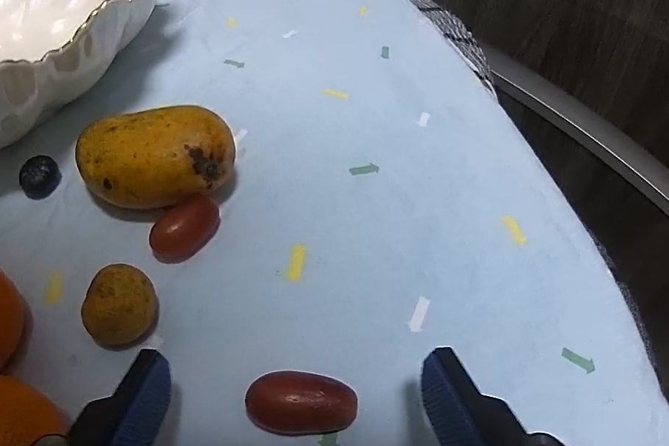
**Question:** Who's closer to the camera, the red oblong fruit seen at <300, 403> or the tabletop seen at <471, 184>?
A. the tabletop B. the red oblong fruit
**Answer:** B.

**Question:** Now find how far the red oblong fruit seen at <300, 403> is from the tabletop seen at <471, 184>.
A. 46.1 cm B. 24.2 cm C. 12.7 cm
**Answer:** C.

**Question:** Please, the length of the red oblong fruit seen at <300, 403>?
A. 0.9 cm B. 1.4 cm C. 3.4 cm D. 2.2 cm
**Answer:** C.

